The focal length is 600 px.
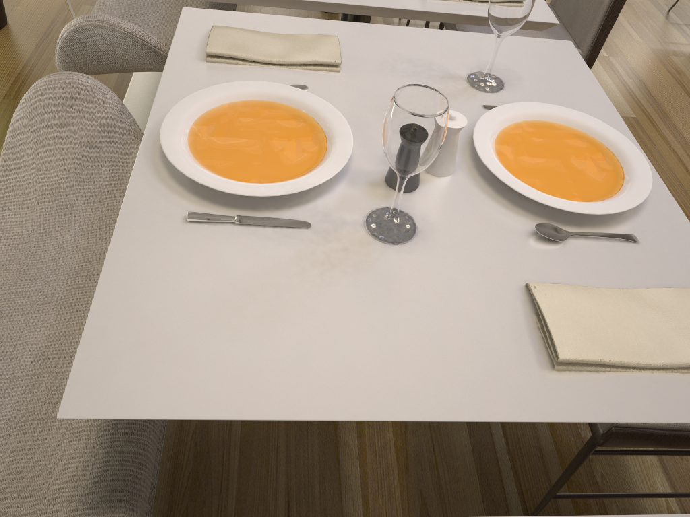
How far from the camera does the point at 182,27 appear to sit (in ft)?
4.24

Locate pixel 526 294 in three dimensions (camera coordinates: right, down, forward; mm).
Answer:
(262, 88, 863)

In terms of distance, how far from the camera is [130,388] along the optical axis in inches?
27.1

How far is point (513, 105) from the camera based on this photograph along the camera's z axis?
3.81 ft

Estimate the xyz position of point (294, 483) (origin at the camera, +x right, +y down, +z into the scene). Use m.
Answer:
(-0.12, 0.58, 1.39)

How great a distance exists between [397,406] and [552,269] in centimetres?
35

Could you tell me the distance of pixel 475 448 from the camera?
59.1 inches

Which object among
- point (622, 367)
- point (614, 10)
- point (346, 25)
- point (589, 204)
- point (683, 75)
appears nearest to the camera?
point (622, 367)

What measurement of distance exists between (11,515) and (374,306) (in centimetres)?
58

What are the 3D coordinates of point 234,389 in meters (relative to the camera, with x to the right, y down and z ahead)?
(-0.13, 0.18, 0.70)

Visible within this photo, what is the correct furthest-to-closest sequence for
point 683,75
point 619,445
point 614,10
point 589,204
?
point 683,75 > point 614,10 > point 619,445 > point 589,204

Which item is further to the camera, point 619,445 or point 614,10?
point 614,10

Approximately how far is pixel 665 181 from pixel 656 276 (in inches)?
67.7

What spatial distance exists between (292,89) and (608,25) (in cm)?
142

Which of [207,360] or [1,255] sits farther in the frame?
[1,255]

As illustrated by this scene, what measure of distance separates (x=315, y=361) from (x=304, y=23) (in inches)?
35.6

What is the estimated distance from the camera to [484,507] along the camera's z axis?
1.40 metres

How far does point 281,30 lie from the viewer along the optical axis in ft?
4.38

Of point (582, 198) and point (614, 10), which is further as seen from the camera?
point (614, 10)

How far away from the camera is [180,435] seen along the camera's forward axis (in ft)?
4.71

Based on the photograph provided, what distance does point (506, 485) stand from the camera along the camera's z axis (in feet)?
4.74

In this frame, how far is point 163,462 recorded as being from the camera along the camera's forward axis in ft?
4.55

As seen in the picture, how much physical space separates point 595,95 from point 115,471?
3.83ft
